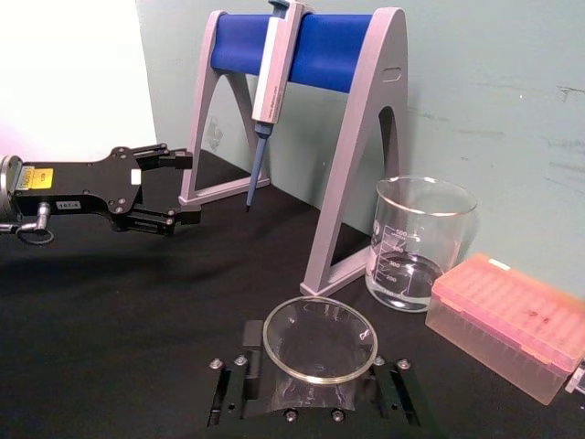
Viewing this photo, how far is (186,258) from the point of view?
0.44m

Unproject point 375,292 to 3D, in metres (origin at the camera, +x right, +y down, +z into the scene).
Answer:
(0.089, 0.076, 0.379)

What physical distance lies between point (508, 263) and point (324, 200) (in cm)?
20.2

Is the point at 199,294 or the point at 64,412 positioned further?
the point at 199,294

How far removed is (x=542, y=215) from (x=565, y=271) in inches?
2.18

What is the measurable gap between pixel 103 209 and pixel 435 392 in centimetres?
31.8

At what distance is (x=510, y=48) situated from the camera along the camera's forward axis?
313mm

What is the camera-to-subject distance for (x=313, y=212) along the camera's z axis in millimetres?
561

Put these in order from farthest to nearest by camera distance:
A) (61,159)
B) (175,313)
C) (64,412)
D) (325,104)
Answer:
(61,159) > (325,104) > (175,313) > (64,412)

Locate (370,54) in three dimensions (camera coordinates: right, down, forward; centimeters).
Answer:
(6.8, -14.0, 30.3)

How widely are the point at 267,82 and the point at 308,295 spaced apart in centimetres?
22.6

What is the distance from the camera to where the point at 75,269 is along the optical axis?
1.345 feet

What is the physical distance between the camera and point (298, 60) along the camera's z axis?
372mm

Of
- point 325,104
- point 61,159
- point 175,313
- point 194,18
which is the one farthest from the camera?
point 61,159

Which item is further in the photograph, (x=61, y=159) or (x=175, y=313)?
(x=61, y=159)

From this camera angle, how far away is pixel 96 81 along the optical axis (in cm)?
90.7

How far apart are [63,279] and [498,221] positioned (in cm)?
46.8

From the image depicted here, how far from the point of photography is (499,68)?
32.4cm

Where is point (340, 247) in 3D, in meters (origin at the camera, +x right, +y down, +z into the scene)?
(0.066, 0.036, 0.474)

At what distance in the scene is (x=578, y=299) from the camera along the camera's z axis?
31.3 cm

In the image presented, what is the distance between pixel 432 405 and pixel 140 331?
0.849ft

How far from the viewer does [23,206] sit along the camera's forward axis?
0.30 m

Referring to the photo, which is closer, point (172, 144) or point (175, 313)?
point (175, 313)
